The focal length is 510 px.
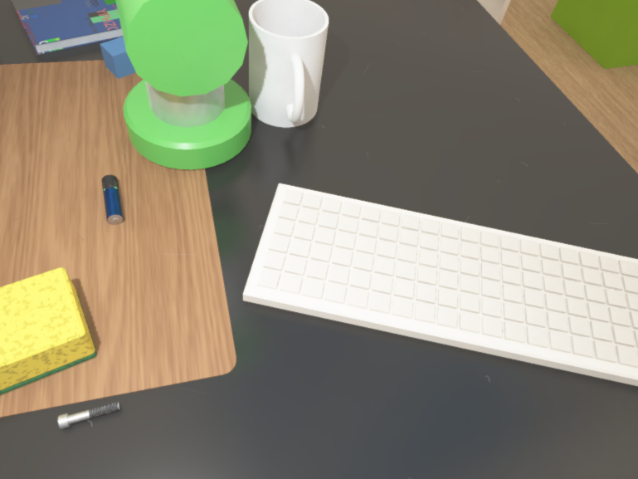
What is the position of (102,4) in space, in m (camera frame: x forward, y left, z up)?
(0.653, 0.275, 0.298)

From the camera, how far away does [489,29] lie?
0.747 meters

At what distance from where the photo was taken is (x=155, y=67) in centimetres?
42.1

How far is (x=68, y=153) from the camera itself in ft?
1.671

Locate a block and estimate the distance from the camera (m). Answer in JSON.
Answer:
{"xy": [117, 57], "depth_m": 0.568}

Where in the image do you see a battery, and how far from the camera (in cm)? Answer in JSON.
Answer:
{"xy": [112, 199], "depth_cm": 46.2}

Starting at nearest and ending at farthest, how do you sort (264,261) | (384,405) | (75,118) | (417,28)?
(384,405) → (264,261) → (75,118) → (417,28)

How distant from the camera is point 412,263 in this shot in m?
0.457

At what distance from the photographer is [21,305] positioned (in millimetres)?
364

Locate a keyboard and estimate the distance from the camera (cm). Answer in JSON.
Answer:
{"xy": [456, 285], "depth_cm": 44.5}

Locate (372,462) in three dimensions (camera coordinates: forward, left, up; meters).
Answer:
(0.364, -0.038, -0.159)

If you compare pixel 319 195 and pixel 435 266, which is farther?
pixel 319 195

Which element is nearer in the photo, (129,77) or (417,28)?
(129,77)

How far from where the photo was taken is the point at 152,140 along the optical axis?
0.487m

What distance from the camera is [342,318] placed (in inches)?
16.64

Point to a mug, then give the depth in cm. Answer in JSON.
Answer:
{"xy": [285, 58], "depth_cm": 50.1}

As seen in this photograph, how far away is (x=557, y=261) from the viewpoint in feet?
1.552

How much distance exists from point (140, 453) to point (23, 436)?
3.17 inches

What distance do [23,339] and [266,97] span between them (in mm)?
327

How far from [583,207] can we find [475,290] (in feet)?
0.635

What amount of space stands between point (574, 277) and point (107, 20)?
604 mm
